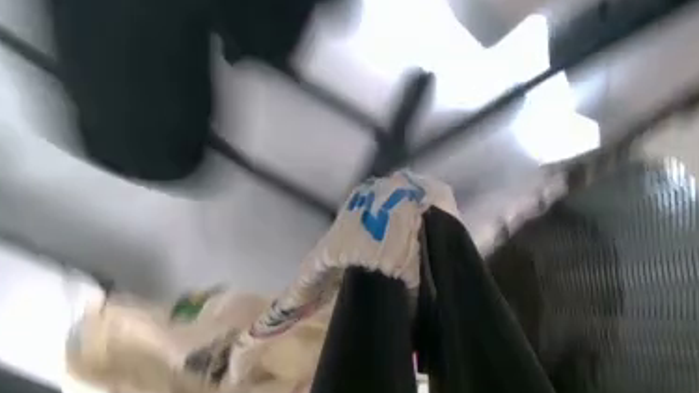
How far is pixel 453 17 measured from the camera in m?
0.94

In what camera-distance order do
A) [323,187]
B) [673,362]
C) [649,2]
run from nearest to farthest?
[649,2], [673,362], [323,187]

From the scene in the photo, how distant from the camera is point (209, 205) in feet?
2.59

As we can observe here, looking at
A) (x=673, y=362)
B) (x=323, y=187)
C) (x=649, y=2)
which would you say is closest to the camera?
(x=649, y=2)

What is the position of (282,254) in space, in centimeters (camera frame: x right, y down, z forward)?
(-9.0, 7.8, 80.8)

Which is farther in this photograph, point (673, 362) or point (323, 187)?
point (323, 187)

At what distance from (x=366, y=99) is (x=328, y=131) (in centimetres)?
7.6

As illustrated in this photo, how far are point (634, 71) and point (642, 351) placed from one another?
0.47m

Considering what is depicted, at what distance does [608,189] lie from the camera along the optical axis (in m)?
0.70

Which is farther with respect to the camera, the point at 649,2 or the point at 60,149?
the point at 60,149

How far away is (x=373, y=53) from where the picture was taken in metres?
0.90

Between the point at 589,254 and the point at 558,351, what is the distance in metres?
0.14

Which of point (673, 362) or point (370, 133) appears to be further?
point (370, 133)

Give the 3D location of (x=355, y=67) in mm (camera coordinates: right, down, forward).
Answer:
(8, -184, 887)

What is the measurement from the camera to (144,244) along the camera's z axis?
0.76 meters

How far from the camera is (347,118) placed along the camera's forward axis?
86.6cm

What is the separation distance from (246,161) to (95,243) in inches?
8.49

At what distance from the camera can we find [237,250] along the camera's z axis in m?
0.79

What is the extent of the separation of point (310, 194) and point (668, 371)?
1.615ft

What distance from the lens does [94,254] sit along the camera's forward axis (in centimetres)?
73.7

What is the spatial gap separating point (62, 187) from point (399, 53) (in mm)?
499

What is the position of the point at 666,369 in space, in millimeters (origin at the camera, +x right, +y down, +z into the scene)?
(364, 199, 677)

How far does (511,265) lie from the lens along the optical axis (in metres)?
0.89
